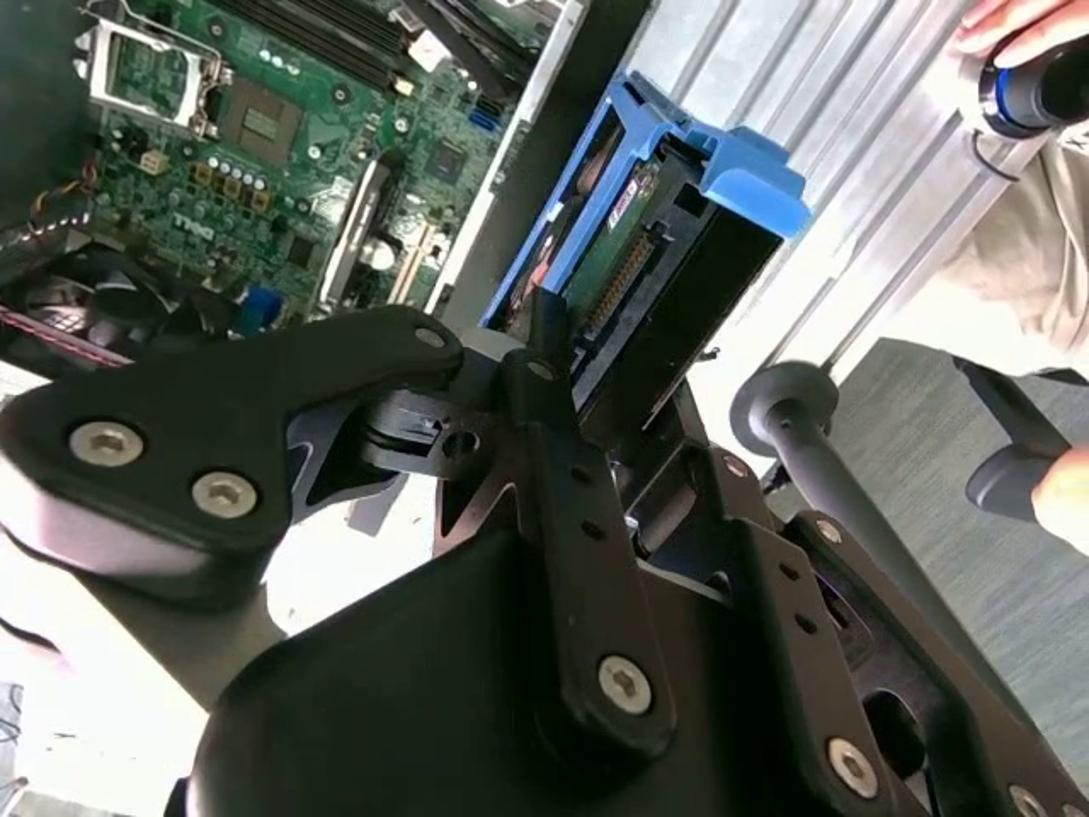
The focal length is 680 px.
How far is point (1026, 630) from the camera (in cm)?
180.9
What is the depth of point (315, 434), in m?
0.09
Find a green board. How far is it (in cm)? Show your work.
Location: (198, 222)
Edge pixels: (265, 283), (319, 60)
Size in pixels = √((319 − 265)² + (283 − 60)²) = 229 px
Physical size ≈ 14.9 cm
Depth = focal length × physical size / size in pixels = 680 × 14.9 / 229 = 44.2 cm
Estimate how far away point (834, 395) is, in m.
0.50
